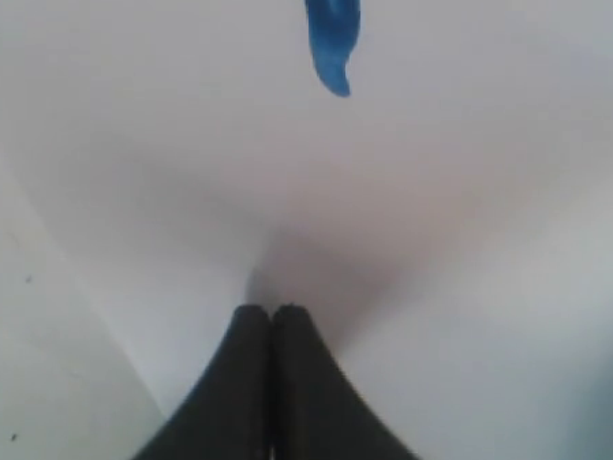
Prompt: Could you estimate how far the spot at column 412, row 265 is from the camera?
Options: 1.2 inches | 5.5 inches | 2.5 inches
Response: 5.5 inches

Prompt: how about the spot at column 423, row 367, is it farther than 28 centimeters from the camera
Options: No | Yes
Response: No

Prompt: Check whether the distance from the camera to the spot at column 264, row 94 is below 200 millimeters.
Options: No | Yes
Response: Yes

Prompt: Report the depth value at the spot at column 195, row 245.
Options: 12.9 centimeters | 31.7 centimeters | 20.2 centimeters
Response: 12.9 centimeters

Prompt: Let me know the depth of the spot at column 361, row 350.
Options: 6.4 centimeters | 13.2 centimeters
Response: 13.2 centimeters

